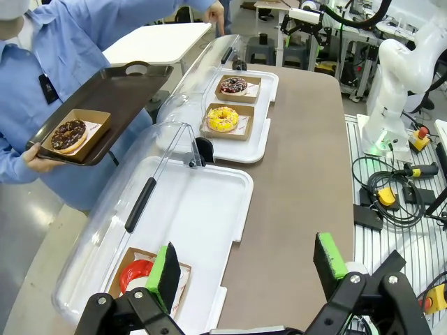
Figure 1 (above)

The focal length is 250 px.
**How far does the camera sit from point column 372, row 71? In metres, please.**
approximately 1.94m

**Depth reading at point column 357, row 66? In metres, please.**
approximately 2.05m

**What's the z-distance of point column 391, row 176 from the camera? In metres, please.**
approximately 0.76m

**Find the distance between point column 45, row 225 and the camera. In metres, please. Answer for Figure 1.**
approximately 1.54m

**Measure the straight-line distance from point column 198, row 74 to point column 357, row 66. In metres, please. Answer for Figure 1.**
approximately 2.13m

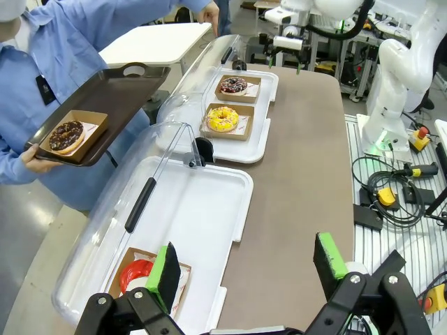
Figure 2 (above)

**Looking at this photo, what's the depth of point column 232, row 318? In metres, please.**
approximately 0.42m

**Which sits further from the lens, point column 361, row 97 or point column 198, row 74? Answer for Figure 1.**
point column 361, row 97

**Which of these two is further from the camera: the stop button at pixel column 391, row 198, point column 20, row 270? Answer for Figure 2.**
point column 20, row 270

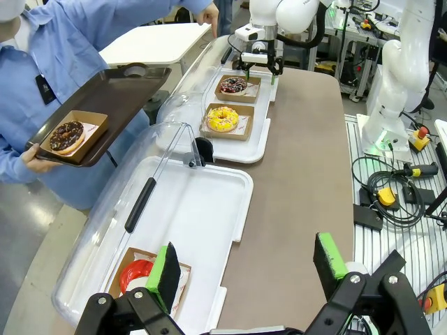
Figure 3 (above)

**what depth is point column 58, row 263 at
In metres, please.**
approximately 1.34m

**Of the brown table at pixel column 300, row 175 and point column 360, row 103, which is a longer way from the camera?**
point column 360, row 103

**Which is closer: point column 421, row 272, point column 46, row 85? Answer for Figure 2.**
point column 46, row 85

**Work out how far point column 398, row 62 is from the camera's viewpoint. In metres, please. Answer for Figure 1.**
approximately 0.61m

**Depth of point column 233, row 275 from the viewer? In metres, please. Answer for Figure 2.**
approximately 0.48m

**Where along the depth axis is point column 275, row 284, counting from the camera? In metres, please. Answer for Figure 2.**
approximately 0.46m

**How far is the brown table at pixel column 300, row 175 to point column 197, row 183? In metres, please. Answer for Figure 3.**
approximately 0.26m

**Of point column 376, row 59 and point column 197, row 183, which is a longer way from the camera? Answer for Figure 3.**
point column 376, row 59

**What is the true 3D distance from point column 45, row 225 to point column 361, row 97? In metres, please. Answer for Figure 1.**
approximately 3.01m

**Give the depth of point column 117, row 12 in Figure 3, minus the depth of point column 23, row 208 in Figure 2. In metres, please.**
-1.13m

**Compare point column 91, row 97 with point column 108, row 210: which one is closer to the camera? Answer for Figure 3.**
point column 108, row 210

